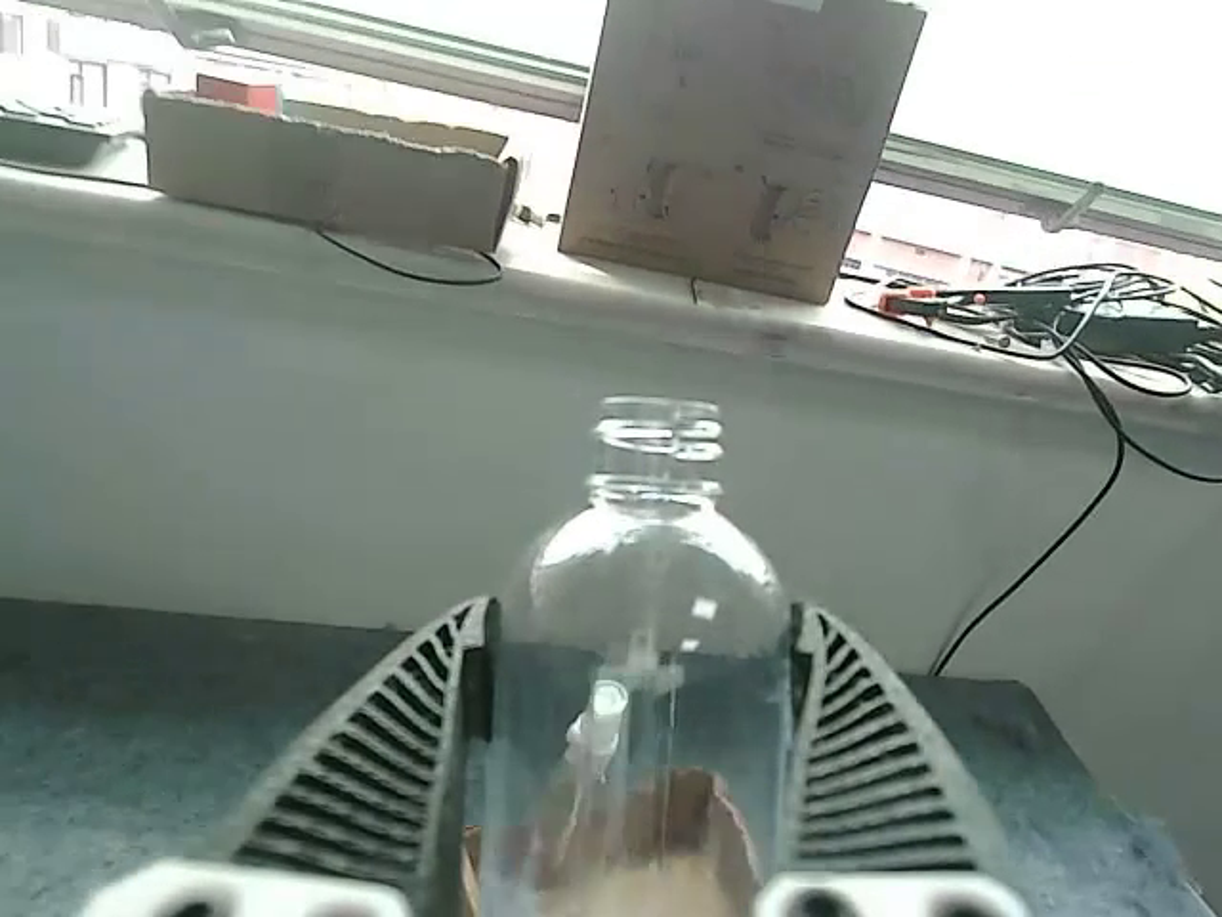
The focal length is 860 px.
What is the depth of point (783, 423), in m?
0.568
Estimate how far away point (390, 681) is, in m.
0.109
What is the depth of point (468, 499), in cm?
56.1
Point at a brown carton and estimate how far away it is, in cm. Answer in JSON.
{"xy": [745, 144], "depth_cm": 50.2}
